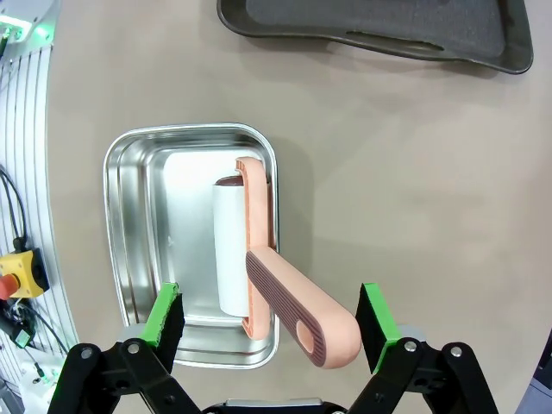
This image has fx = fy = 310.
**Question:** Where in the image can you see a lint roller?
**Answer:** (229, 249)

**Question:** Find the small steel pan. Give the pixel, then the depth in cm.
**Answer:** (128, 181), 23.2 centimeters

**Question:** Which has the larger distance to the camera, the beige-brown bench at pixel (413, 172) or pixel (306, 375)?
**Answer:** Looks like pixel (306, 375).

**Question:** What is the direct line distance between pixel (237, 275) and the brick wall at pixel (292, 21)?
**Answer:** No brick wall in view, so I can't say.

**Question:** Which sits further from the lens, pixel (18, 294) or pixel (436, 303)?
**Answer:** pixel (18, 294)

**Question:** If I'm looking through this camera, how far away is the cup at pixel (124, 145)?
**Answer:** I can't tell, because I don't see any cup.

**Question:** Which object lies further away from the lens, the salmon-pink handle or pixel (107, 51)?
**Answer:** Pixel (107, 51) lies farther out.

